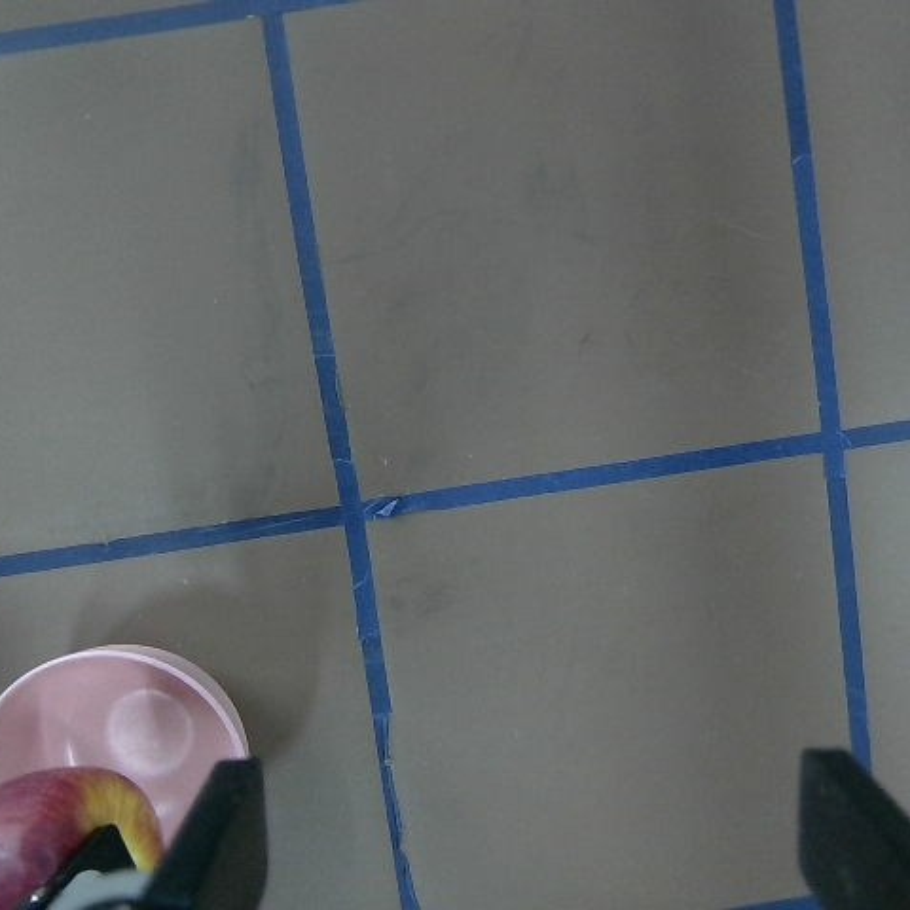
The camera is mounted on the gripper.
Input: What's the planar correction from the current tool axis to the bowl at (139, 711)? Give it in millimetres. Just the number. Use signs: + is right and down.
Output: -172, 95
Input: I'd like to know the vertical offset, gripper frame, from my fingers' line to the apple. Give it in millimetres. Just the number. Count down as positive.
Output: 78
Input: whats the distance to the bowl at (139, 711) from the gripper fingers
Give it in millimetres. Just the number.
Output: 327
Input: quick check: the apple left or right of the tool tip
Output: left
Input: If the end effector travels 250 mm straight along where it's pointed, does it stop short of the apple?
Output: No.
